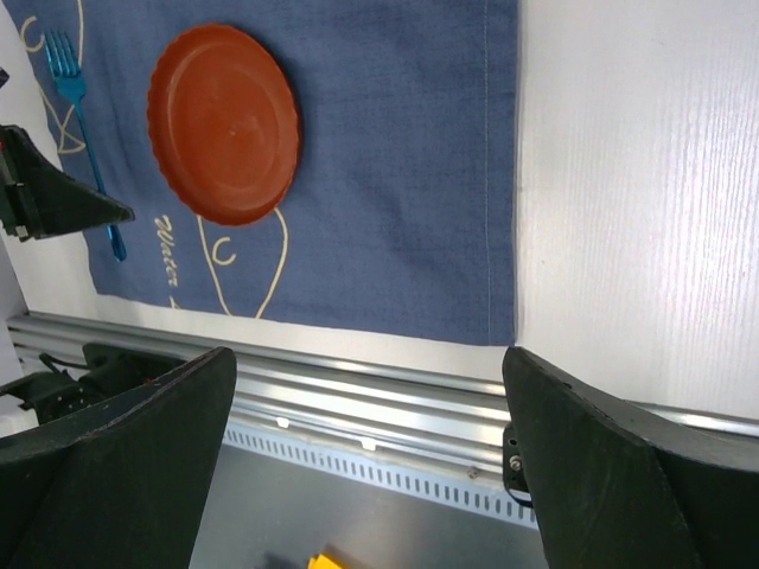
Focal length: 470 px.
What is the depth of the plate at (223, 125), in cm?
41.1
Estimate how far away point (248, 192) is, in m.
0.450
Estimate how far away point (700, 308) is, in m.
0.325
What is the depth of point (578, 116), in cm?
31.5
